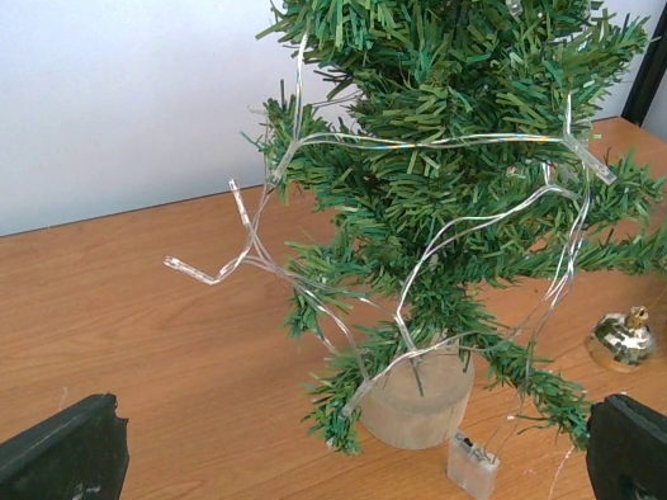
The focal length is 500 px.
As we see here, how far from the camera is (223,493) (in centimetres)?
36.5

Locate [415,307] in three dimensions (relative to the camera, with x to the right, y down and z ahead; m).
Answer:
(0.049, 0.034, 0.294)

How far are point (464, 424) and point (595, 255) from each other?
193 mm

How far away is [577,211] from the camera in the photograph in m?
0.24

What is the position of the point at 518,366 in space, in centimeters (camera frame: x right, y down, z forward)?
(9.8, 6.1, 25.8)

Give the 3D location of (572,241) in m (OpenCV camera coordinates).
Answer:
(0.118, -0.004, 0.240)

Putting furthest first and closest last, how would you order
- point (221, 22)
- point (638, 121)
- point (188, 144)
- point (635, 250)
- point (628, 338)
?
point (638, 121)
point (188, 144)
point (221, 22)
point (628, 338)
point (635, 250)

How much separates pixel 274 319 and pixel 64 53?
13.97 inches

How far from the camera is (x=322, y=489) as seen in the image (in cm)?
36.6

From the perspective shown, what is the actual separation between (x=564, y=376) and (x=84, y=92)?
1.885ft

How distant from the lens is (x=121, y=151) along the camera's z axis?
61.0 centimetres

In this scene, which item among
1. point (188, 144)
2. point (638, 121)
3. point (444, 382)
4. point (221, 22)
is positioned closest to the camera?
point (444, 382)

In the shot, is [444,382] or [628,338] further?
[444,382]

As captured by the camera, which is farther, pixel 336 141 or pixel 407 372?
pixel 407 372

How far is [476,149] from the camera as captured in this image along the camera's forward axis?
8.96 inches

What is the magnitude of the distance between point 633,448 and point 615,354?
0.827 ft

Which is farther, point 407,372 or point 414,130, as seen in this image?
point 407,372

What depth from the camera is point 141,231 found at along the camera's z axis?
60.1 cm

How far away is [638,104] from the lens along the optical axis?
2.821 feet

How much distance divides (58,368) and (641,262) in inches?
18.30

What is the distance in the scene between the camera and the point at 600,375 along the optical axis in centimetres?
43.8

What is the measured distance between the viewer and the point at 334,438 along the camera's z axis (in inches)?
9.38

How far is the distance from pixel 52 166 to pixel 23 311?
0.606 feet
